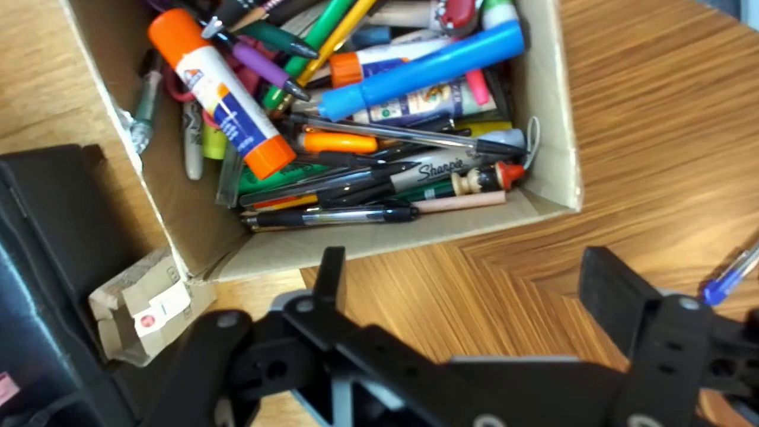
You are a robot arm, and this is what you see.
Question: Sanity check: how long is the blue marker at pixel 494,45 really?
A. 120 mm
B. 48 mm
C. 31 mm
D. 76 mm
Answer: A.

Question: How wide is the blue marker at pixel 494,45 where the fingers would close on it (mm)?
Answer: 16 mm

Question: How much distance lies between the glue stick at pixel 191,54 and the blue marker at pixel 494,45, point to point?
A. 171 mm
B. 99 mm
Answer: A.

